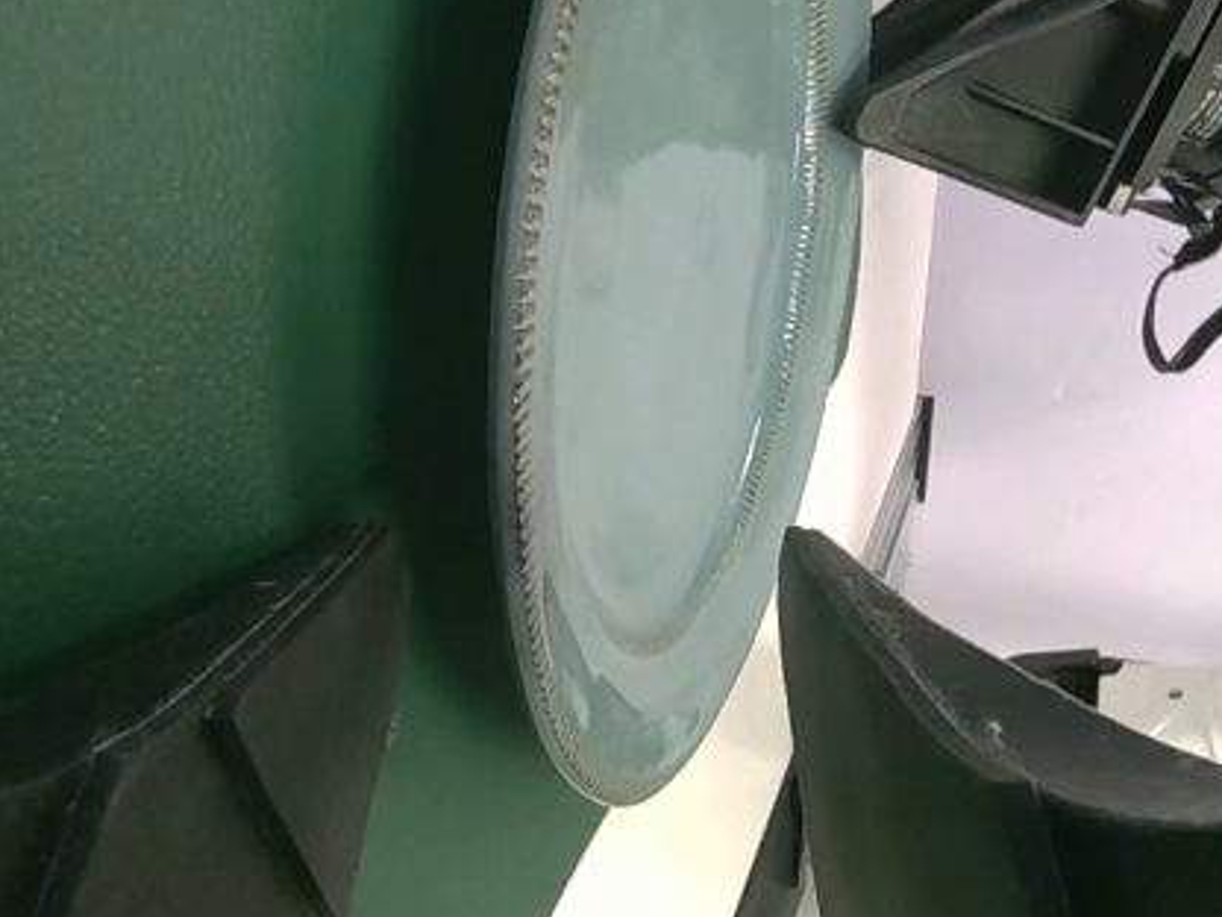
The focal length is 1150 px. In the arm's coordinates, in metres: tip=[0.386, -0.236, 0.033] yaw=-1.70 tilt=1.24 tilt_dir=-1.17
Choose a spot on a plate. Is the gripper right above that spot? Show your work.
Plate: pixel (677, 242)
Where the gripper would land: (520, 530)
Offset right in the picture ≈ 0.099 m
Offset up in the picture ≈ 0.015 m
Picture right, in the arm's axes = (cos(yaw), sin(yaw)) = (cos(-1.70), sin(-1.70)) = (-0.129, -0.992)
Picture up, in the arm's axes = (-sin(yaw), cos(yaw)) = (0.992, -0.129)
Move = offset right × picture right + offset up × picture up = 0.099 × (-0.129, -0.992) + 0.015 × (0.992, -0.129) = (0.002, -0.100) m
Target = tip + move = (0.386, -0.236) + (0.002, -0.100) = (0.388, -0.336) m
Length of the move = √(0.002² + (-0.100)²) = 0.100 m
Lined up (within 0.02 m)? 0.100 ≥ 0.02, so no
